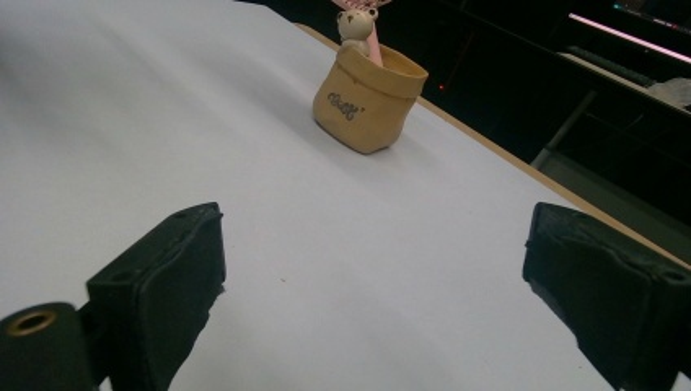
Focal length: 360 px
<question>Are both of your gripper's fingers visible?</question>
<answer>Yes, both are visible.</answer>
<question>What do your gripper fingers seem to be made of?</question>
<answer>They seem to be made of dark plastic or rubber.</answer>
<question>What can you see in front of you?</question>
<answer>I can see a tan sack-shaped holder with a pink item topped by a small bear-like figure in it, a white tabletop, my two dark gripper fingers and a dark background with a pinkish strip of light.</answer>
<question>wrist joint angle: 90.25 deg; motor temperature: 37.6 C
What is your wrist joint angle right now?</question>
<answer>90.25 degrees</answer>
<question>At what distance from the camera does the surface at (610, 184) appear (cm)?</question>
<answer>141.3 cm</answer>
